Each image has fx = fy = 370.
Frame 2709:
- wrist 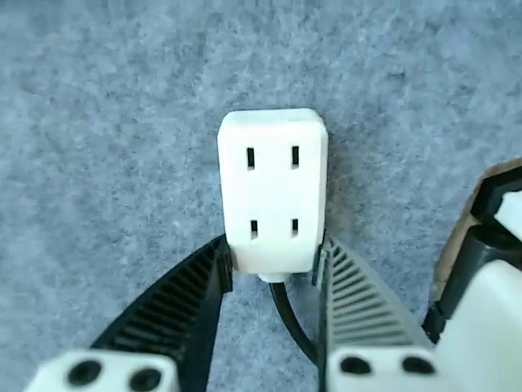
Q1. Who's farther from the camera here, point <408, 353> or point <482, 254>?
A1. point <482, 254>

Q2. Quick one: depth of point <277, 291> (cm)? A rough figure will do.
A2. 14

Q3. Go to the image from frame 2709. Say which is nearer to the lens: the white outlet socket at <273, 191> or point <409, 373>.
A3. point <409, 373>

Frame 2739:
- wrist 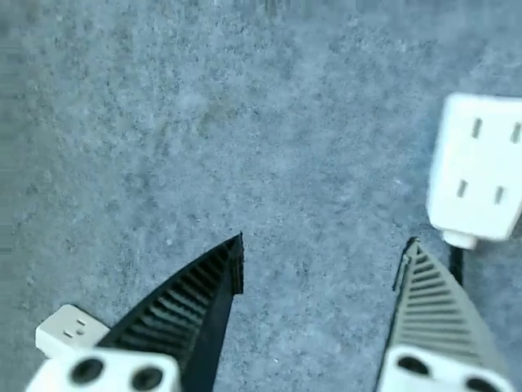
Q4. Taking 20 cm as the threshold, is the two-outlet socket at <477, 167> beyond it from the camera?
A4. No.

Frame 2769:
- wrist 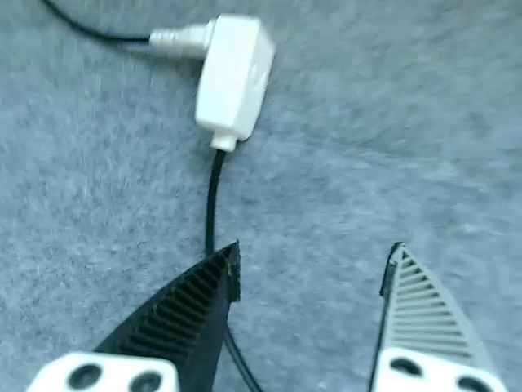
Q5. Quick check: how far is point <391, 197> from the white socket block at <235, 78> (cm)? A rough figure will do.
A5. 9

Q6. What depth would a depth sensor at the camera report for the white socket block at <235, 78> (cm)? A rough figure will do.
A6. 16

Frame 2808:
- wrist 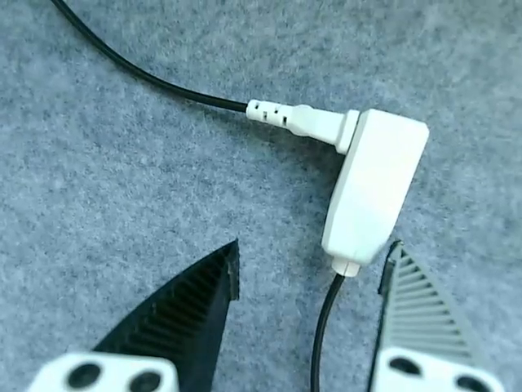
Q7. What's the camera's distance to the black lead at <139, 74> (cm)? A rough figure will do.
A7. 14

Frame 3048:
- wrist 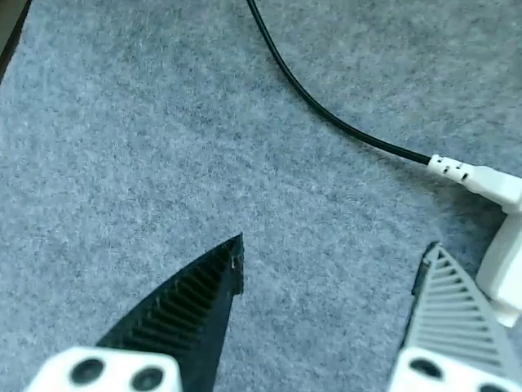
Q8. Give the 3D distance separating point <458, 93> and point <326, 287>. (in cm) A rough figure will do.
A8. 10

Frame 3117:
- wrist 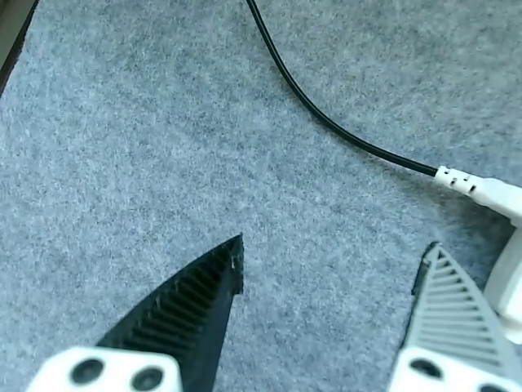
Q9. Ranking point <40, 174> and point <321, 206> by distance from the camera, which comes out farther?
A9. point <40, 174>

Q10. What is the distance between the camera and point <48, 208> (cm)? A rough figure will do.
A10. 21

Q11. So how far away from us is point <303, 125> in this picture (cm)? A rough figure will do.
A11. 18

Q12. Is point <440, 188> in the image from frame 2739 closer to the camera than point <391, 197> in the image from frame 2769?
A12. Yes.

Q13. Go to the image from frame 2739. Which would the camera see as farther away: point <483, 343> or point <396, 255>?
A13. point <396, 255>

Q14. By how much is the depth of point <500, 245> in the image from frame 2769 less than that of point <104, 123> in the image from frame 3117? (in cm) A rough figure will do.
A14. 5

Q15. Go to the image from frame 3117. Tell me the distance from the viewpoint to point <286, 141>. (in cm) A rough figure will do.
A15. 18

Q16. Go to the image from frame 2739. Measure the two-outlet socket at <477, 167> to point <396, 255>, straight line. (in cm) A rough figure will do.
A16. 6

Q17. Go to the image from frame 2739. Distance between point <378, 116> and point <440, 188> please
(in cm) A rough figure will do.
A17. 4

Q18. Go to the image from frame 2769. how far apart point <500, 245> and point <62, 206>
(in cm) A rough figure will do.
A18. 22

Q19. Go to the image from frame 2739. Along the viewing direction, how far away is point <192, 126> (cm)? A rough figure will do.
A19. 19

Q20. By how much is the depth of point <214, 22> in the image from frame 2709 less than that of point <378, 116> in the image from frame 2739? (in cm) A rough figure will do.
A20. 5

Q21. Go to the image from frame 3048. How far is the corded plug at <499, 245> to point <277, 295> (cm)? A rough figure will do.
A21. 10

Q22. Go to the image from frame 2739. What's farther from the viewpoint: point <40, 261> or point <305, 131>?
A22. point <40, 261>

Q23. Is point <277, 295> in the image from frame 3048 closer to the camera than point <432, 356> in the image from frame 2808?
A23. No.

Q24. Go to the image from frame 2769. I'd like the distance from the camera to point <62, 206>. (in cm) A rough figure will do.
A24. 20

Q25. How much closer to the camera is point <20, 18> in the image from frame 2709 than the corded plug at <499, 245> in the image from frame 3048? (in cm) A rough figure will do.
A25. 3

